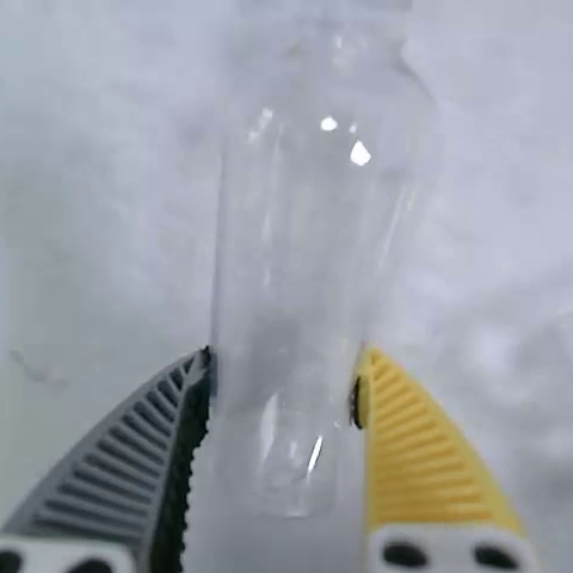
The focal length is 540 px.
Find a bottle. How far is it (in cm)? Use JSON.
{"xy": [328, 142], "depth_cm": 13.6}
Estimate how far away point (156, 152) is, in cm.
15.5
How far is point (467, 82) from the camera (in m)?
0.132
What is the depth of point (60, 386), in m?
0.184
